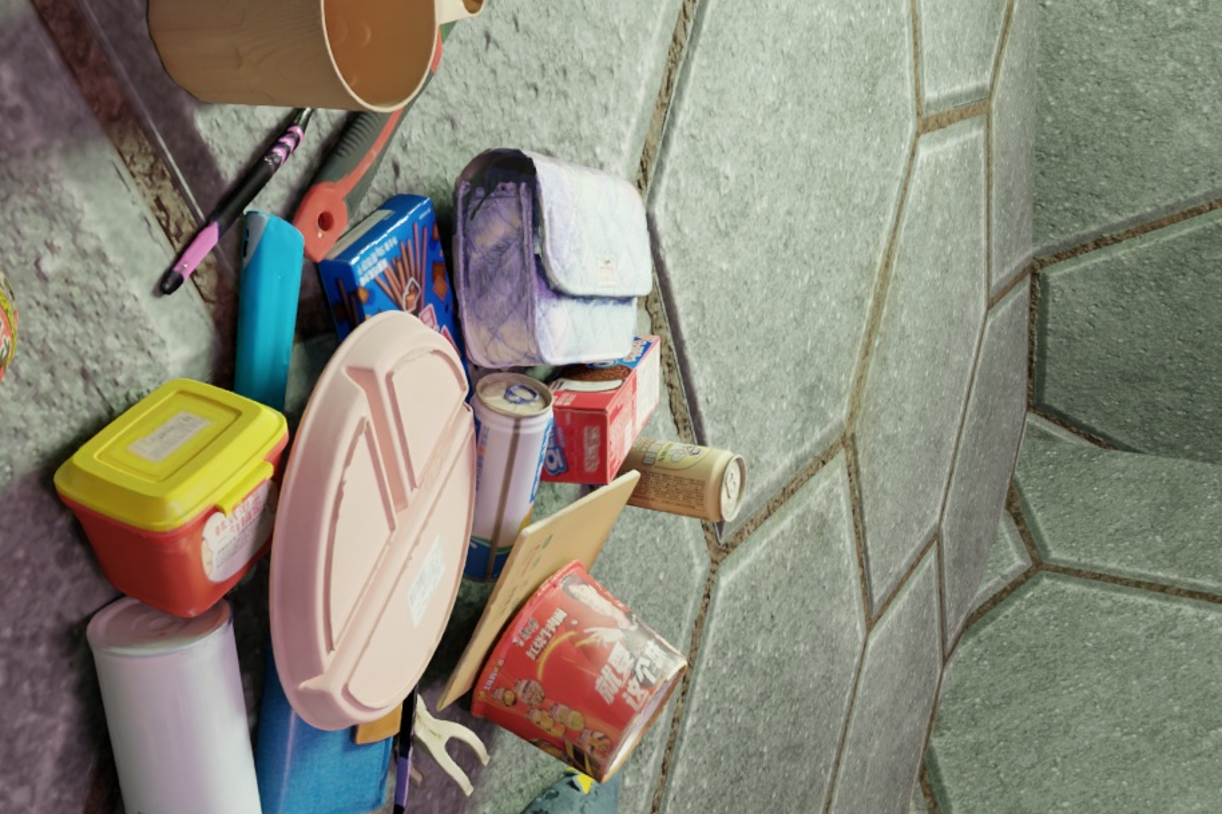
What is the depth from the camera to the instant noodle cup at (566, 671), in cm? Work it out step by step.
Edge pixels: (582, 562), (479, 716)
True span across the view: about 13.4 cm
Span in pixels = sqrt((582 - 479)^2 + (716 - 562)^2) = 185 px
Focal length: about 1230 px
Depth = focal length * true span / span in pixels = 1230 * 13.4 / 185 = 89.1 cm
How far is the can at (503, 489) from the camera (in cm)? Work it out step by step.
Edge pixels: (501, 371), (494, 579)
True span across the view: about 13.5 cm
Span in pixels = sqrt((501 - 494)^2 + (579 - 371)^2) = 208 px
Depth = focal length * true span / span in pixels = 1230 * 13.5 / 208 = 79.8 cm
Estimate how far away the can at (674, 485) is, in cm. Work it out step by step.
Edge pixels: (619, 466), (742, 491)
True span across the view: about 10.2 cm
Span in pixels = sqrt((742 - 619)^2 + (491 - 466)^2) = 126 px
Depth = focal length * true span / span in pixels = 1230 * 10.2 / 126 = 99.6 cm
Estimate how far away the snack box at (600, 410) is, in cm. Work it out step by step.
Edge pixels: (658, 337), (543, 480)
True span across the view: about 13.3 cm
Span in pixels = sqrt((658 - 543)^2 + (480 - 337)^2) = 184 px
Depth = focal length * true span / span in pixels = 1230 * 13.3 / 184 = 88.9 cm
